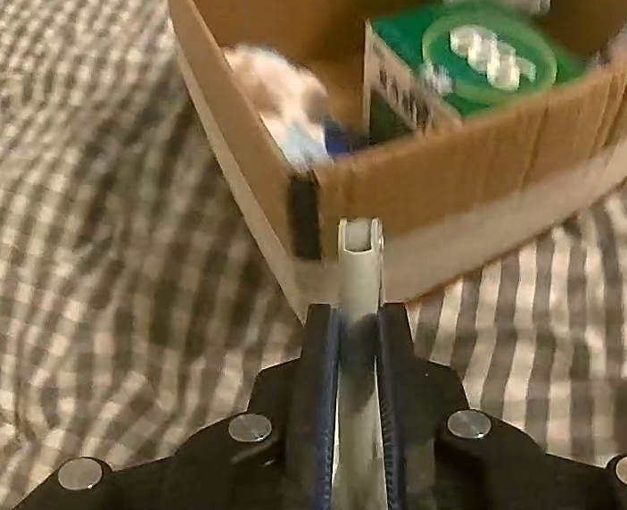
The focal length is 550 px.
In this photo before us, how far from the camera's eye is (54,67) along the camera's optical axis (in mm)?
356

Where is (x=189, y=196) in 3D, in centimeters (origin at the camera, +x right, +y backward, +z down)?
(-6.1, -26.2, -2.7)

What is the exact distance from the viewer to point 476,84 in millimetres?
193

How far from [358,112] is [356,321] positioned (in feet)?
0.659

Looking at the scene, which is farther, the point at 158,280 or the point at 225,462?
the point at 158,280

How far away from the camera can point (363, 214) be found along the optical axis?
0.154 meters

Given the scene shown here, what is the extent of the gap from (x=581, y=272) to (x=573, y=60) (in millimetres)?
98

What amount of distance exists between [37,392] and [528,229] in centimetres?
23.3

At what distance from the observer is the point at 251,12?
27.2 centimetres

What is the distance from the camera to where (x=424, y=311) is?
0.228 m

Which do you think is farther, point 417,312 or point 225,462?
point 417,312

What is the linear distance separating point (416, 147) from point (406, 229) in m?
0.034

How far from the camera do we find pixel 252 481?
75 millimetres

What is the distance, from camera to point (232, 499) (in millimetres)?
70

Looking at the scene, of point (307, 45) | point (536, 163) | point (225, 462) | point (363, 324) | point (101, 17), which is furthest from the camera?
point (101, 17)

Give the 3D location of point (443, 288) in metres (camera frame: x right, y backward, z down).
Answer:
(0.056, -0.234, 0.015)

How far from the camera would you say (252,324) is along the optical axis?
23.7cm
